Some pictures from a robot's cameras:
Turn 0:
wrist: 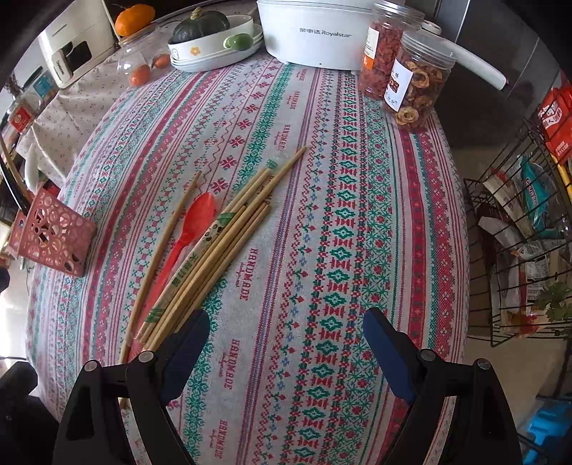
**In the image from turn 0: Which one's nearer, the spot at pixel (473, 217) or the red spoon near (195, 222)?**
red spoon near (195, 222)

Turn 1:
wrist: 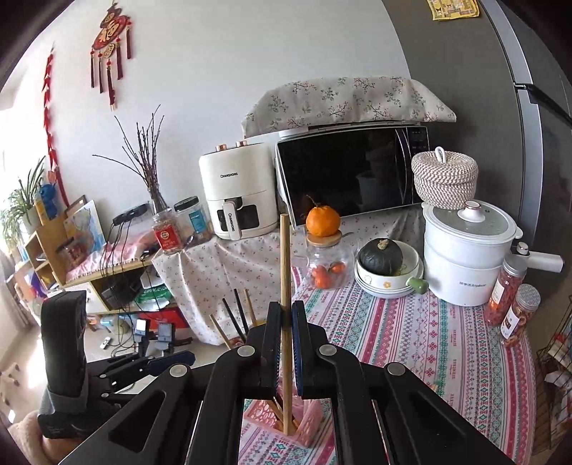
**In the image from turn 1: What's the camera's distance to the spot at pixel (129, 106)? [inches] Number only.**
25.5

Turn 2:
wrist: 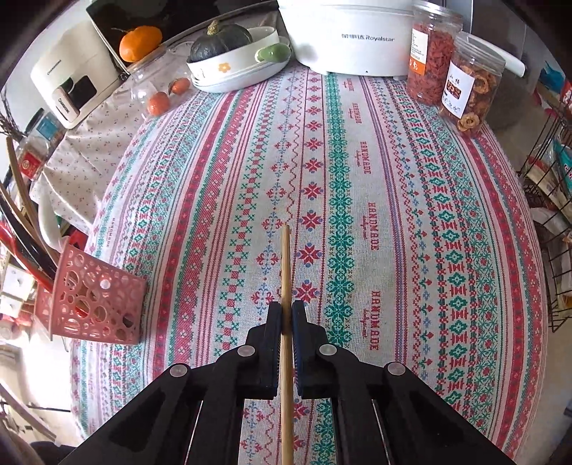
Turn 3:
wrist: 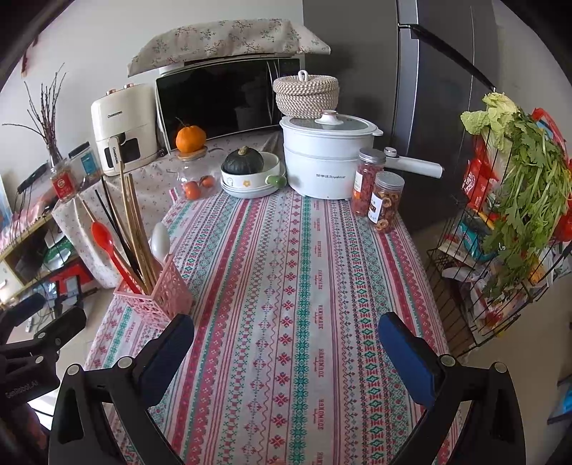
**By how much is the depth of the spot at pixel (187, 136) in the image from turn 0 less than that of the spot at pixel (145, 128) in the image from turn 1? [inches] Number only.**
19.5

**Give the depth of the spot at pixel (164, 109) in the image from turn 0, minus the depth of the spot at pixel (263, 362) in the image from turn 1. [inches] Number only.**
6.3

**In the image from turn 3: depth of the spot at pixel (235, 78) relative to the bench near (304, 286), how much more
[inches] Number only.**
5.3

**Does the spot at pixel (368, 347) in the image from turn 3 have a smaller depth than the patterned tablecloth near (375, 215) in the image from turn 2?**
no

